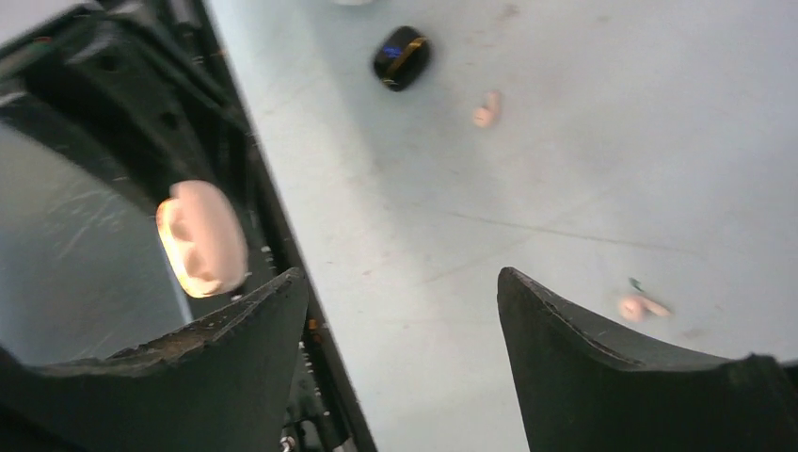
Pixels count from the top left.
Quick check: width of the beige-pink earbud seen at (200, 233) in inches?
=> About 1.5 in.
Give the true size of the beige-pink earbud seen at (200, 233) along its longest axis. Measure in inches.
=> About 2.3 in.
